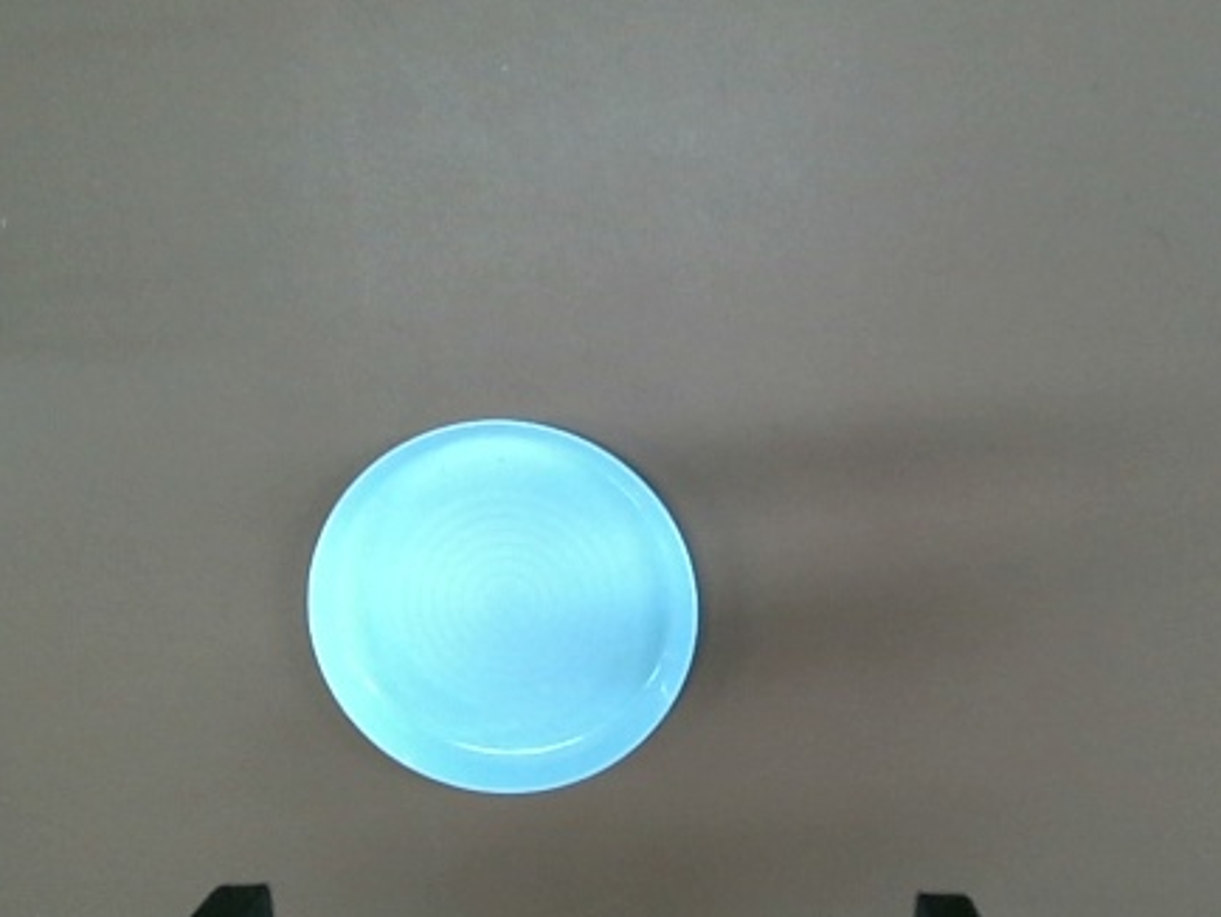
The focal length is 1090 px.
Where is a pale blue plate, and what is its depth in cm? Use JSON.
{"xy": [504, 611], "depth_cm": 53.6}
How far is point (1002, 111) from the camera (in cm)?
48.9
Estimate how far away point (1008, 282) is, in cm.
50.6
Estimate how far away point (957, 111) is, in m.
0.49
